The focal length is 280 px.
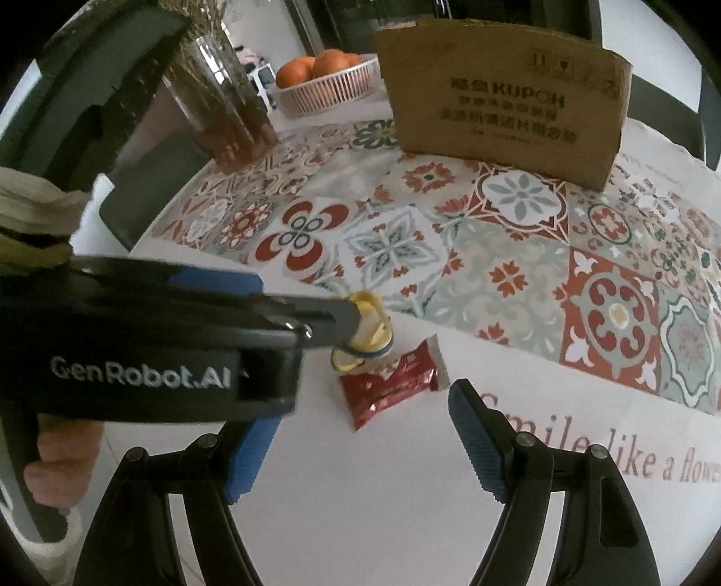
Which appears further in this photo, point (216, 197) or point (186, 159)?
point (186, 159)

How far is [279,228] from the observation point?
0.263m

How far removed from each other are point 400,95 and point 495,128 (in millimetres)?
97

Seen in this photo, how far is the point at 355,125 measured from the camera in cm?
35.4

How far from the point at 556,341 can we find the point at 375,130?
0.347 metres

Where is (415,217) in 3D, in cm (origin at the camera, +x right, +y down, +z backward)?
(4.3, -7.8, -22.2)

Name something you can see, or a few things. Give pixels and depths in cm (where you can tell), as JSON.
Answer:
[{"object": "red packet", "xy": [390, 388], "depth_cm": 14.1}, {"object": "toy", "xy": [367, 329]}]

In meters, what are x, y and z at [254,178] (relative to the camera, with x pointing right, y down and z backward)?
(-0.159, -0.192, -0.348)

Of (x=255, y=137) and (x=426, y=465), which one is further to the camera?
(x=255, y=137)

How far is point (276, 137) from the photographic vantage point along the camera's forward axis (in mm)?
399

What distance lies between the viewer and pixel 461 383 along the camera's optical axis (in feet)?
0.351

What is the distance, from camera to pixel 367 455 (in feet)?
0.466

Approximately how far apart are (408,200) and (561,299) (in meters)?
0.153

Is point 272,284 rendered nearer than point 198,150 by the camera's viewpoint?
Yes

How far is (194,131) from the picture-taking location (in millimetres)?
323

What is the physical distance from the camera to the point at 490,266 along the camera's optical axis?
0.595 ft

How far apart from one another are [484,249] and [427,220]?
0.180 ft

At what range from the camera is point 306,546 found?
0.119 m
